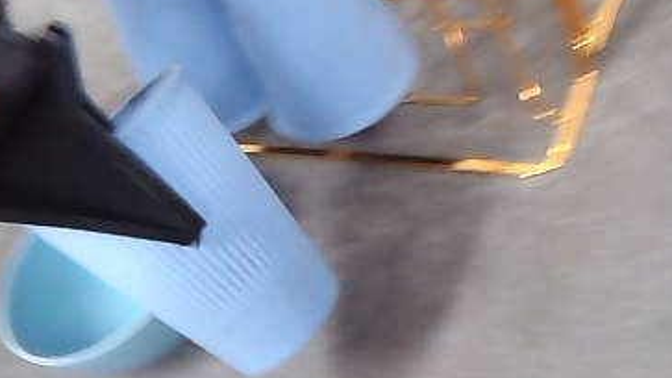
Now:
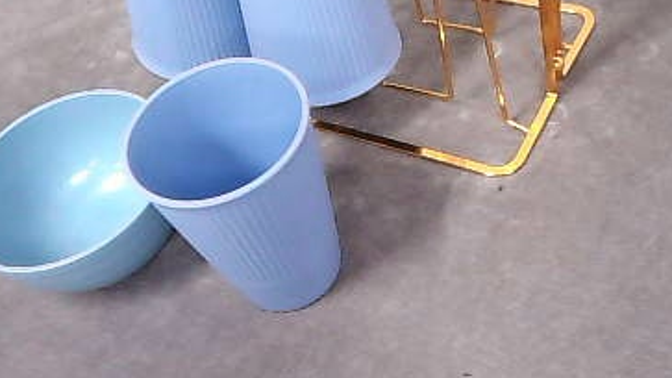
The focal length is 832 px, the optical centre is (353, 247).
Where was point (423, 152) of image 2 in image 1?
[456, 165]
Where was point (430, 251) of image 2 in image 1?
[479, 266]
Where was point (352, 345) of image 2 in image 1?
out of view
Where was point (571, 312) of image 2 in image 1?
[641, 308]
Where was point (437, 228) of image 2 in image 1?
[483, 241]
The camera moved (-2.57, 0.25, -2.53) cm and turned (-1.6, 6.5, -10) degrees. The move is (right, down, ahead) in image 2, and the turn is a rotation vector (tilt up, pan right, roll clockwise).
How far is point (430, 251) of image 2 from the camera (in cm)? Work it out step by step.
In image 1: (479, 266)
Lens distortion: small
Corrected for the turn = (479, 266) rotated by (1.6, -6.5, 10) degrees = (381, 256)
Disparity in x = 381 - 430 = -49 px
Pixels from centre = 381 - 353 = 28 px
Depth = (focal length * move right - pixels from centre * move ahead) / disparity = (832 * (-2.57) - 28 * (-2.53)) / (-49) = (-2138.24 - (-70.84)) / (-49) = -2067.4 / (-49) = 42.2 cm
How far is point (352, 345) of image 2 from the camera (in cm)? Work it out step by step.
In image 1: out of view, so can't triangulate
Depth by eye ~ 39.6 cm
